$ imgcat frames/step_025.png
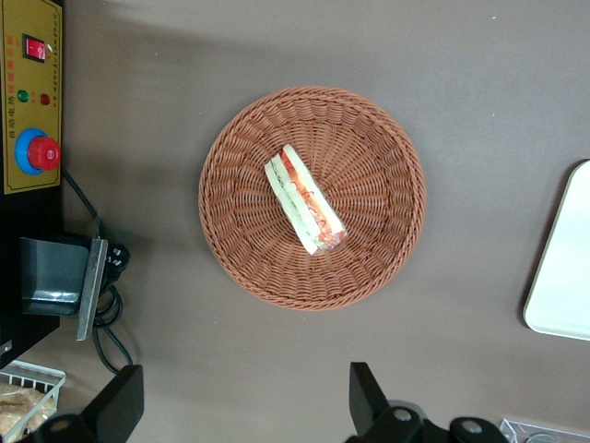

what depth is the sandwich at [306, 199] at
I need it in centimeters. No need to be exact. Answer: around 42 cm
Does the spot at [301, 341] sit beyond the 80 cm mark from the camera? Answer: no
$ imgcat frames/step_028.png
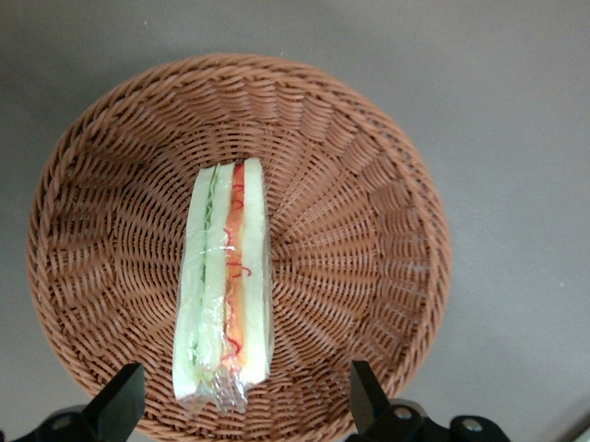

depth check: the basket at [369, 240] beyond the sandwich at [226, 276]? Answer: yes
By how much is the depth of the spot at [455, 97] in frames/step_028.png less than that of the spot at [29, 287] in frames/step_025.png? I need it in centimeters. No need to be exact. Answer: 20 cm
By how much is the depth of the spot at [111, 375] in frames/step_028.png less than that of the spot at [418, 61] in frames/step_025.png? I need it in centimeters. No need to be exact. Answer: 20 cm
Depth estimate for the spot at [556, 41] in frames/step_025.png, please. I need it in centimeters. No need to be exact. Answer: around 46 cm
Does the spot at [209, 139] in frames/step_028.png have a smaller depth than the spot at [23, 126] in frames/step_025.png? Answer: yes
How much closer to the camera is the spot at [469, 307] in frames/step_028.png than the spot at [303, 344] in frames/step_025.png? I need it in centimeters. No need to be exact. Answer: 26 cm
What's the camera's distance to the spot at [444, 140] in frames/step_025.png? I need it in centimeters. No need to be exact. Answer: around 49 cm
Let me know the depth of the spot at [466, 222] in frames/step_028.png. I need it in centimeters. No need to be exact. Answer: around 30 cm
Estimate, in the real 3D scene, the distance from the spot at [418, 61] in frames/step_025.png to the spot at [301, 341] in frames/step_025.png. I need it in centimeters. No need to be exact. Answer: around 44 cm
